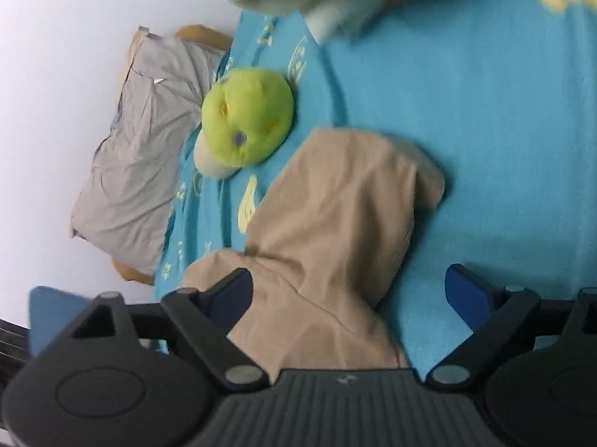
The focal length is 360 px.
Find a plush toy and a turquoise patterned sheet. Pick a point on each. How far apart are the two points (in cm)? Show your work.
Plush toy: at (248, 108), depth ≈ 38.3 cm
Turquoise patterned sheet: at (571, 121), depth ≈ 12.3 cm
Gap in the image plane ≈ 21.4 cm
Depth gap = 38.3 − 12.3 = 26.0 cm
Total distance = √(gap in the image plane² + depth gap²) = √(21.4² + 26.0²) = 33.7 cm
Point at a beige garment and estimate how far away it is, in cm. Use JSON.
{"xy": [343, 273], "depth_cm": 16.4}
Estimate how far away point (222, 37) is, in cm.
100.6
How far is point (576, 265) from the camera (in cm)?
10.8
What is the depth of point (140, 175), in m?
0.862
